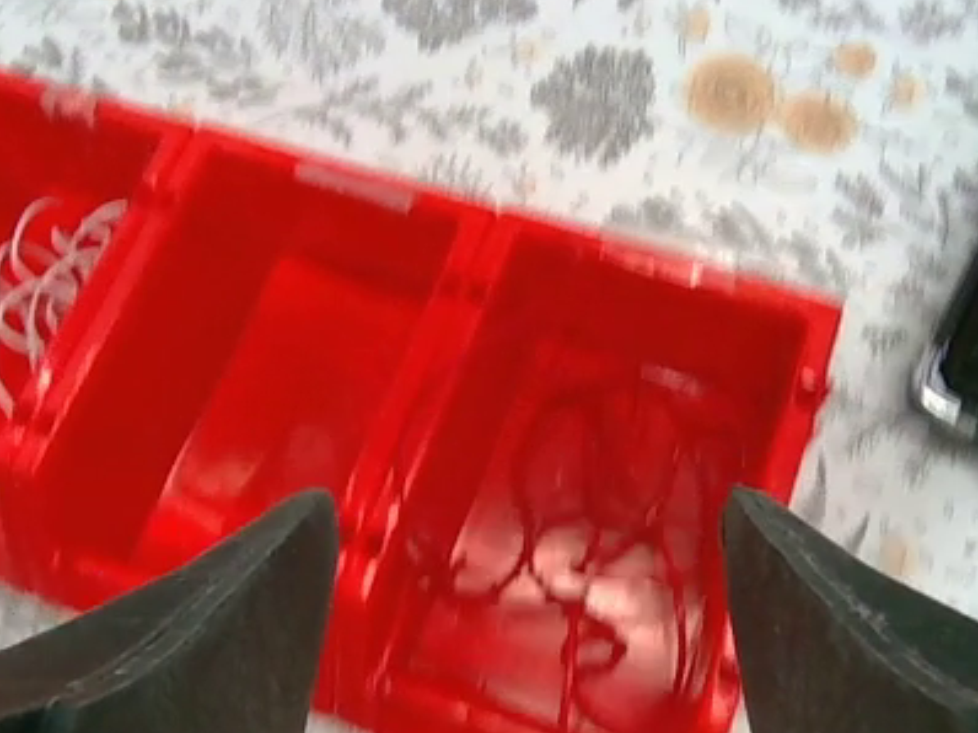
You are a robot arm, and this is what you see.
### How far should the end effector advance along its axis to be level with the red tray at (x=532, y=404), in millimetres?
162

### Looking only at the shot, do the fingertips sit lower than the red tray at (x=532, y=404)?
yes

